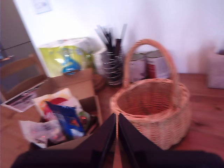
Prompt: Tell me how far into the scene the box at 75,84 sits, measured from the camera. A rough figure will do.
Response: The camera is 75 cm from the box at 75,84.

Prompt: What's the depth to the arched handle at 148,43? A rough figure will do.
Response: It's 39 cm away.

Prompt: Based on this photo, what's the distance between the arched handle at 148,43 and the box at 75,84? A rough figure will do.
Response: roughly 45 cm

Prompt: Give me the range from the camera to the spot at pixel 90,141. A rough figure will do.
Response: Approximately 9 cm.

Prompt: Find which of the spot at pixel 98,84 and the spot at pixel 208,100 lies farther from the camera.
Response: The farther one is the spot at pixel 98,84.

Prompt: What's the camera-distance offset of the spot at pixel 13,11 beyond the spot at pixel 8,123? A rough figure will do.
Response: About 81 cm.

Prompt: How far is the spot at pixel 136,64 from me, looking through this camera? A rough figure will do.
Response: Roughly 70 cm from the viewpoint.

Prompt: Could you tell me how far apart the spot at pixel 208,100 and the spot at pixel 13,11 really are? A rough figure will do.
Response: Somewhere around 173 cm.

